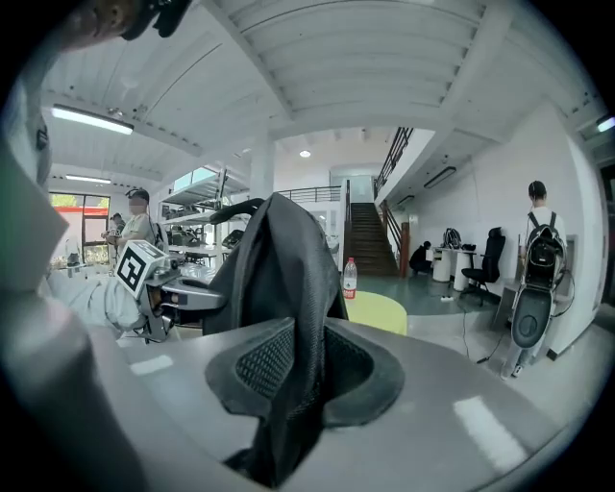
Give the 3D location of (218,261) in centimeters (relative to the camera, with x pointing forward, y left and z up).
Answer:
(137.8, 93.2, -17.0)

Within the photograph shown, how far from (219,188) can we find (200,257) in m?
2.954

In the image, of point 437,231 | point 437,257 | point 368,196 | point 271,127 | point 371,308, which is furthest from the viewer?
point 368,196

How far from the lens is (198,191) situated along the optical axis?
1.720 m

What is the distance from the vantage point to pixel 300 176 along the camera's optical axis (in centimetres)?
672.7

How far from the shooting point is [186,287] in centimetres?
18.5

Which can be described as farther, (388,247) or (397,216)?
(397,216)

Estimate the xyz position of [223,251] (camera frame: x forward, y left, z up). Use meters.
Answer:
(1.424, 0.899, -0.061)

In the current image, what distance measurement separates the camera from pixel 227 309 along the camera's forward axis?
0.209 m

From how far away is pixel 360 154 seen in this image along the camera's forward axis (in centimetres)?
598.7

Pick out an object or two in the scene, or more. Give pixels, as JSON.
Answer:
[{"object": "bag", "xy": [280, 255]}]

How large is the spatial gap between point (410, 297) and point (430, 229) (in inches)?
104.62

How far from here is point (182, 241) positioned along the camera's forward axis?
1880 mm

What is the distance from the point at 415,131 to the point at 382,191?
3102 mm

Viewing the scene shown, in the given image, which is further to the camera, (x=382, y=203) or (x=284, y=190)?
(x=284, y=190)

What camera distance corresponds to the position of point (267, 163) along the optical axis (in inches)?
68.98

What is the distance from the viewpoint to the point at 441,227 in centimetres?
288.1

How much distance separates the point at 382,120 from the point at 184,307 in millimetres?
2273
